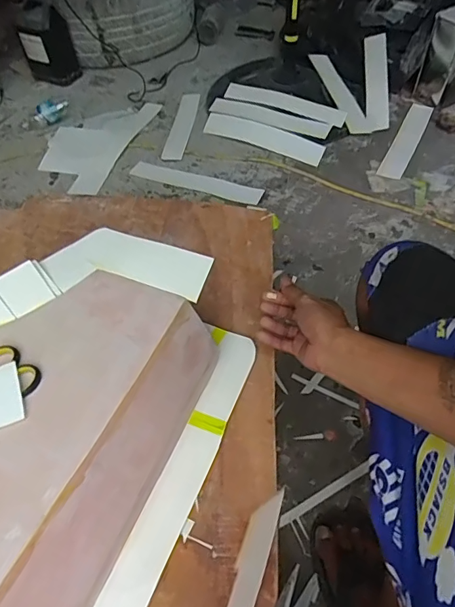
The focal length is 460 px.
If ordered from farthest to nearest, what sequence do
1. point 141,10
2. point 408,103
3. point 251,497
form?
point 141,10 → point 408,103 → point 251,497

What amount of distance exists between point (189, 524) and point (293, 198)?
0.86m

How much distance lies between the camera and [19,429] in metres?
0.40

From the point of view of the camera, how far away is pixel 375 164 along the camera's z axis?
1207 millimetres

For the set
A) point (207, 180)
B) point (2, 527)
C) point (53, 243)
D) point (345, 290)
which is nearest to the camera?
point (2, 527)

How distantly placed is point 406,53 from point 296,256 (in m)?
0.80

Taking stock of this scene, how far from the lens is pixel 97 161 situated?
1.26 m

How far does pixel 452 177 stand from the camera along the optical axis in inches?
45.42

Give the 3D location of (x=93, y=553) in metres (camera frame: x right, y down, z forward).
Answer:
(-0.116, 0.216, 0.394)

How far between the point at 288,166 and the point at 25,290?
0.89 m

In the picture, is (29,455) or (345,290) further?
(345,290)

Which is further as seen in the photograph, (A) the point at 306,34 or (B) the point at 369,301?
(A) the point at 306,34

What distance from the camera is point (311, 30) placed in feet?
4.60

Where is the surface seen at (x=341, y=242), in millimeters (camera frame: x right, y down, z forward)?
(262, -139, 1046)

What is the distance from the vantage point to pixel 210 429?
0.53 m

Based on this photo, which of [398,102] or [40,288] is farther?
[398,102]

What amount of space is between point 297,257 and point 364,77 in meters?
0.73

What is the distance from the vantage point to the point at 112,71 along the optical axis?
1577 mm

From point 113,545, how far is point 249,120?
3.840 feet

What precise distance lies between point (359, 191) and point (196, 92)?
2.336 ft

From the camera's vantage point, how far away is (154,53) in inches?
63.30

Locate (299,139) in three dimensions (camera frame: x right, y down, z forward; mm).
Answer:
(196, -446, 1243)

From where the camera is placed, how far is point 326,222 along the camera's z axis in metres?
1.09
